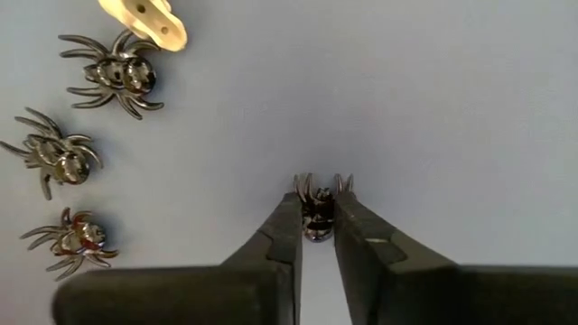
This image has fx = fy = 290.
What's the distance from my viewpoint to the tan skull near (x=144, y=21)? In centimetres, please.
8.2 centimetres.
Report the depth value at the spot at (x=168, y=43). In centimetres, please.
8.8 centimetres.
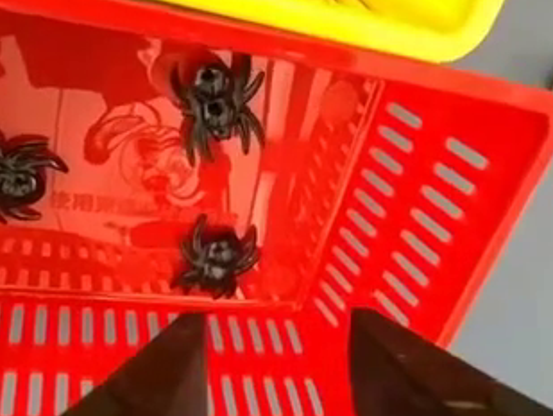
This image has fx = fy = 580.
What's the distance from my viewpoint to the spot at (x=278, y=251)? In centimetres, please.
19.7 centimetres.
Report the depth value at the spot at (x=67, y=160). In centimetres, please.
16.1 centimetres.
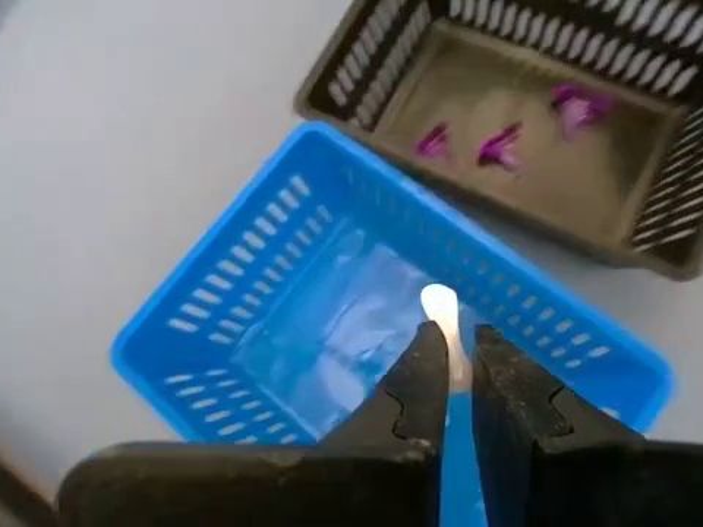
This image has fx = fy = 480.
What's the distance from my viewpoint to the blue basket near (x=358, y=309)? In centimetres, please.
21.1 centimetres.
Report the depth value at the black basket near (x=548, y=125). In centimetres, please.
21.5 centimetres.
